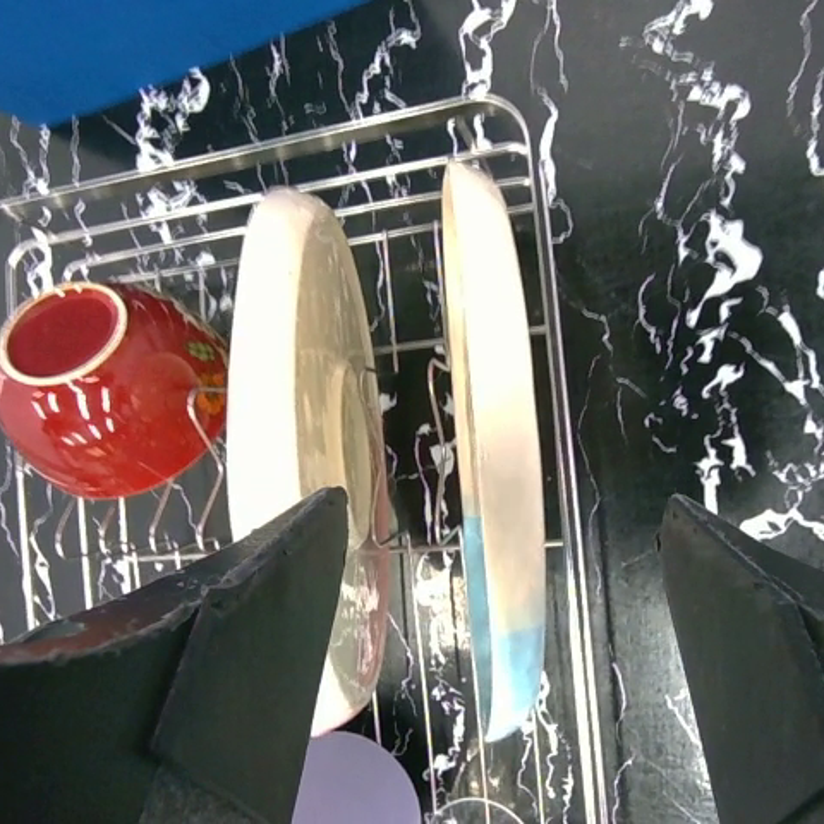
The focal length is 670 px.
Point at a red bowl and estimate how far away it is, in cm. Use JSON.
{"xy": [98, 369], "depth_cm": 30.3}
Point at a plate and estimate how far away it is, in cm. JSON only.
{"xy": [484, 296], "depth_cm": 18.1}
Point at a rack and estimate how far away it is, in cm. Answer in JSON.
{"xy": [76, 553], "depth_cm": 45.0}
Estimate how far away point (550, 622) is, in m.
0.367
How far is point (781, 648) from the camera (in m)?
0.082
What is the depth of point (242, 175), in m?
0.414
